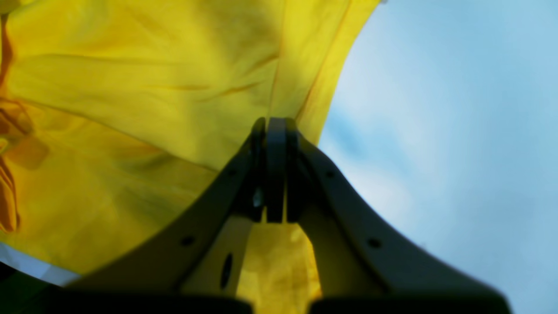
Prompt: How far does the point at (214, 64) lie from the point of view of this shot? Tell me briefly.
Response: 14.7 cm from the camera.

Prompt: How far does the point at (474, 149) lie from the point of view of this shot? Tell me briefly.
Response: 15.5 cm from the camera.

Prompt: How far does the point at (482, 48) lie from the point of view of this shot? Tell me briefly.
Response: 14.5 cm from the camera.

